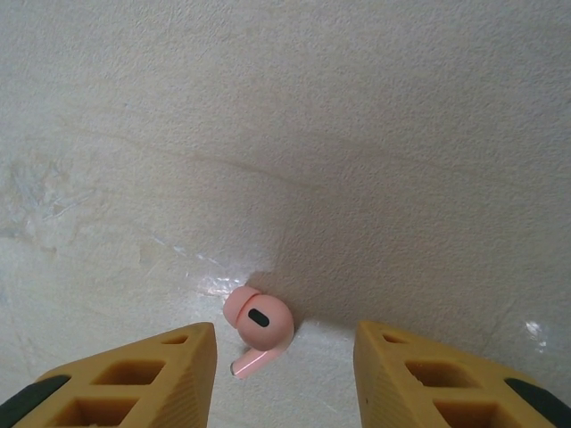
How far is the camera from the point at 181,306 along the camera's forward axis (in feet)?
0.40

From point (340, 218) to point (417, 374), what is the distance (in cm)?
4.1

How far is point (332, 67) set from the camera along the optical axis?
8.6 centimetres

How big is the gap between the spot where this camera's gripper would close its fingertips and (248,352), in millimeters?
24

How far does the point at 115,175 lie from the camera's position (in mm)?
118

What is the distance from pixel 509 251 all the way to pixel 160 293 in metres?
0.11

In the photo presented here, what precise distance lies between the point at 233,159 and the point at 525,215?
0.07 meters

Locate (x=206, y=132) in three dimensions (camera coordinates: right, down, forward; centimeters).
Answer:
(-2.2, -2.3, 10.3)

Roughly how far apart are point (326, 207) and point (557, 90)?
0.183 ft

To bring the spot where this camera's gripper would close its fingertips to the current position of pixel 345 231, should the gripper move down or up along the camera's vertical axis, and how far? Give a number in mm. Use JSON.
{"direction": "up", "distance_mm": 29}

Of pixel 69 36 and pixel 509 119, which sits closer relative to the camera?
pixel 509 119

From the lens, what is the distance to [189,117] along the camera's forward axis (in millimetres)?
104

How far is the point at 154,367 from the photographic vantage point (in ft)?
0.24

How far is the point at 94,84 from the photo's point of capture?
0.11 metres

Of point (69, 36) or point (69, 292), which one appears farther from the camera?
point (69, 292)

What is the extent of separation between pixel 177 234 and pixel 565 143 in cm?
10.5

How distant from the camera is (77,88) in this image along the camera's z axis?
116 millimetres

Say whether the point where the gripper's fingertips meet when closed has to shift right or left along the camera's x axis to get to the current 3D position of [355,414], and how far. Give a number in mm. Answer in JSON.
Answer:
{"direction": "right", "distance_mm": 21}

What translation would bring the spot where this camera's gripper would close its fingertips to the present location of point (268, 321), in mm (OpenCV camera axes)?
(-5, -4, 1)

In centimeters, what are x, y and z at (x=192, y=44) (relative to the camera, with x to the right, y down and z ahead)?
(-2.6, -4.7, 9.8)

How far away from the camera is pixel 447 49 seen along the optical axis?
0.08 metres

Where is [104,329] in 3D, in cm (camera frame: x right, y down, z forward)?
(-7.1, 4.6, 13.8)

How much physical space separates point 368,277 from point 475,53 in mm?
59

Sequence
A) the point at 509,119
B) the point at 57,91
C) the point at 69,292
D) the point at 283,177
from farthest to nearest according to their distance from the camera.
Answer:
the point at 69,292
the point at 57,91
the point at 283,177
the point at 509,119

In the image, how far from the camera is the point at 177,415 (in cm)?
6.5

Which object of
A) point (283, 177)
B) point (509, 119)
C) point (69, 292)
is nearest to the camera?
point (509, 119)
